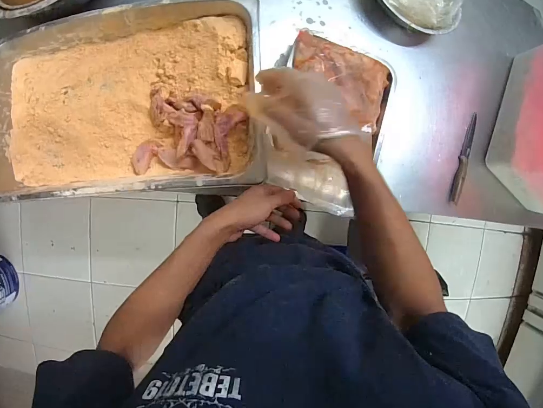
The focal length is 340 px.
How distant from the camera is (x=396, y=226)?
34.7 centimetres

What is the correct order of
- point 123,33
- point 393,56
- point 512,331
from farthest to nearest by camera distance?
point 512,331, point 393,56, point 123,33

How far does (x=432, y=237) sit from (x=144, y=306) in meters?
1.511

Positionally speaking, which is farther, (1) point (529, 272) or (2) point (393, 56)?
(1) point (529, 272)

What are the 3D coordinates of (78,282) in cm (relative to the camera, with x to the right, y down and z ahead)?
(-87.7, 34.4, 131.0)

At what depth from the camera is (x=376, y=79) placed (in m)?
0.561

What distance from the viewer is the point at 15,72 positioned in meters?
0.494

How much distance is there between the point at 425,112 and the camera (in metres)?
0.651

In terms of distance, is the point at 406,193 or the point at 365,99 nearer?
the point at 365,99

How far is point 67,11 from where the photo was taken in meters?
0.541

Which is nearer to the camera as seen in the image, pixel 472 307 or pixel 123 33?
pixel 123 33

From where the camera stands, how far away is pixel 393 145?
0.656m

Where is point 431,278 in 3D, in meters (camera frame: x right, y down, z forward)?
(0.193, 0.084, 0.360)

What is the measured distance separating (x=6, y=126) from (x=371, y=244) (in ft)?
2.223

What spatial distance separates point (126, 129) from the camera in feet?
1.851

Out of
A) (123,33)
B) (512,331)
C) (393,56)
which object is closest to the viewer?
(123,33)

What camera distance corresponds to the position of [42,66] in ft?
1.715

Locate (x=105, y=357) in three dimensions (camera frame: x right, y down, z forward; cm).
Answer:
(-18.7, 17.2, 31.7)

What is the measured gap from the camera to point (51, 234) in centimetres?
129.3

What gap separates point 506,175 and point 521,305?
4.554ft

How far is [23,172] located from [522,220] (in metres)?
1.172

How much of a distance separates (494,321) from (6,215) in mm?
2760

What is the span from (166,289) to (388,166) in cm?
49.6
